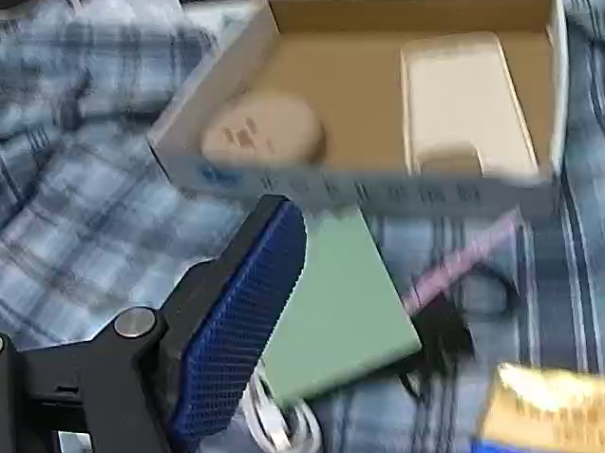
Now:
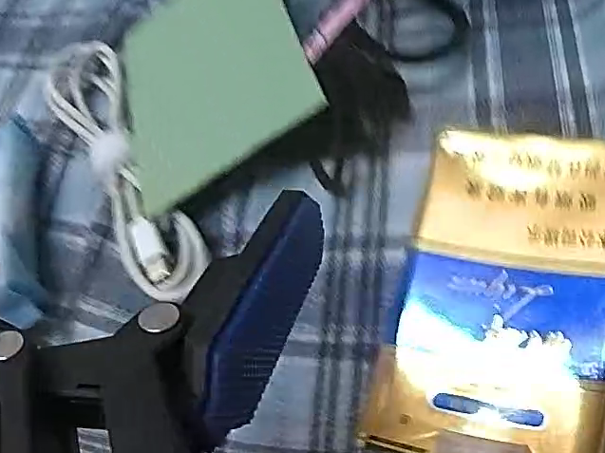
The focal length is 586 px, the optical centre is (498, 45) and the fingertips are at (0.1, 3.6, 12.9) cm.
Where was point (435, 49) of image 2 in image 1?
[492, 310]
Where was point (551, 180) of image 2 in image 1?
[570, 402]
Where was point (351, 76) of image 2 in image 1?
[435, 323]
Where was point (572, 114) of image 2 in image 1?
[585, 359]
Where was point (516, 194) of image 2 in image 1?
[547, 410]
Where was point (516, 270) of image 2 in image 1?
out of view
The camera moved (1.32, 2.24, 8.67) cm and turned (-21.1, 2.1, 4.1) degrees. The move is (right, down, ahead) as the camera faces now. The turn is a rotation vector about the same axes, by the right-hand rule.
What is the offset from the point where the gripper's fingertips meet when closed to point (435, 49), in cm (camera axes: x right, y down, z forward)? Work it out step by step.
In image 1: (492, 310)
Lens distortion: significant, but it mostly cancels in the depth
Without the rotation = (492, 310) rotated by (21.1, -2.1, -4.1) degrees = (482, 79)
Disparity in x = 482 - 435 = 47 px
Pixels from centre = 482 - 498 = -16 px
Depth = (focal length * move right - pixels from centre * move ahead) / disparity = (586 * 1.32 - (-16) * 8.67) / 47 = (773.52 - (-138.72)) / 47 = 912.24 / 47 = 19.4 cm
Right of the camera = (x - centre x) * depth / focal length = (435 - 498) * 19.4 / 586 = -2.1 cm
Down from the camera = (y - centre y) * depth / focal length = (49 - 45) * 19.4 / 586 = 0.1 cm
From the fingertips = (right, down, depth) - fingertips = (-2.1, 0.1, 19.4) - (0.1, 3.6, 12.9) = (-2.2, -3.5, 6.5) cm
Between the fingers? no
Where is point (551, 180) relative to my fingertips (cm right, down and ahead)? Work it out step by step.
In image 1: (570, 402)
Lens distortion: too large to triangulate
Depth: about 13.8 cm
Right of the camera = (x - centre x) * depth / focal length = (551 - 498) * 13.8 / 586 = 1.2 cm
Down from the camera = (y - centre y) * depth / focal length = (180 - 45) * 13.8 / 586 = 3.2 cm
From the fingertips = (right, down, depth) - fingertips = (1.2, 3.2, 13.8) - (0.1, 3.6, 12.9) = (1.1, -0.4, 0.9) cm
Between the fingers? maybe
